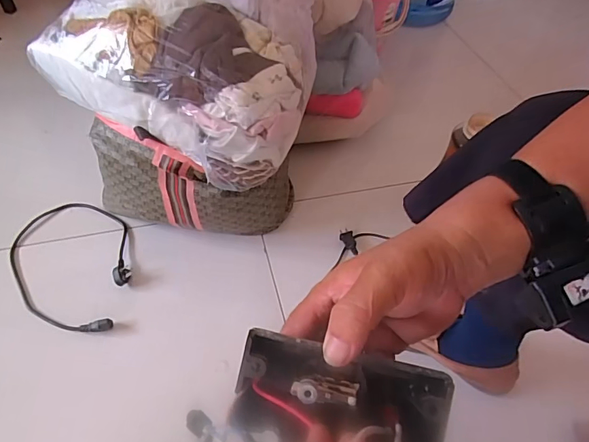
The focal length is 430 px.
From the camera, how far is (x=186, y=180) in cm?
68.0

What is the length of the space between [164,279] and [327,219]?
34.7 centimetres

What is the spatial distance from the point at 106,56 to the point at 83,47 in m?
0.05

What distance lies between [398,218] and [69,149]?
0.78 m

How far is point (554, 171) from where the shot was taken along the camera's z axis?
298mm

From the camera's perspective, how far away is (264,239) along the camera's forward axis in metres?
0.85

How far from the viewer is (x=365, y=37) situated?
0.89m

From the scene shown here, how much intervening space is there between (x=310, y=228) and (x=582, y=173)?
599mm

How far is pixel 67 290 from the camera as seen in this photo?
2.465 ft

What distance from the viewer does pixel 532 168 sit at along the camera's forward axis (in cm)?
30.3

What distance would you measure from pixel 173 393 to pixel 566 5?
1765mm

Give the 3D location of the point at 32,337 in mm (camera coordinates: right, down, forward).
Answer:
(-444, 197, 702)

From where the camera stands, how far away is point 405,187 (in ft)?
3.12

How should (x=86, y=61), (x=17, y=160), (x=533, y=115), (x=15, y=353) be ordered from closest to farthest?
(x=533, y=115), (x=86, y=61), (x=15, y=353), (x=17, y=160)

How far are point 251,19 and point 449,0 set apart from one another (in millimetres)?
1002

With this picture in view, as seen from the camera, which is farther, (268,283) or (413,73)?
(413,73)

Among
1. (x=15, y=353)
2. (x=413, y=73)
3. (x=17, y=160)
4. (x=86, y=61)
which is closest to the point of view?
(x=86, y=61)

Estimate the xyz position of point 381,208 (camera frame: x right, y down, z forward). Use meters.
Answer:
(0.182, -0.026, 0.914)

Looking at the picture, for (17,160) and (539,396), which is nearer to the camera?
(539,396)

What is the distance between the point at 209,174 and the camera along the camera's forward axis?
65.3 centimetres

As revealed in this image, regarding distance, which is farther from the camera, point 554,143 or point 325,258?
point 325,258

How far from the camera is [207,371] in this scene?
69.0 centimetres

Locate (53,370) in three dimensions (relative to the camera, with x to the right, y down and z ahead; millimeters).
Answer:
(-385, 239, 664)
